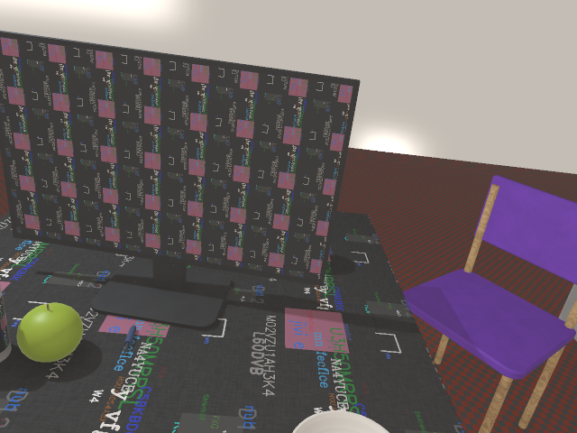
Operator: Which has the lower depth value, the spot at pixel <207, 142> or the spot at pixel <499, 201>?
Robot: spot at pixel <207, 142>
Operator: Check whether the distance from the camera to the monitor at <172, 168> is below 100 cm. Yes or no?
Robot: yes
Operator: How far away from the viewer does the spot at pixel <291, 370> sit, in centimetres? Leave out the unit.
Robot: 67
Operator: what is distance of the spot at pixel <120, 187> to the camera
Report lengths in centimetres. Leave out the unit.
Robot: 73
Operator: What's the distance from my viewpoint to the spot at pixel <408, 367>, in centimetres? Leave out the unit.
Robot: 71
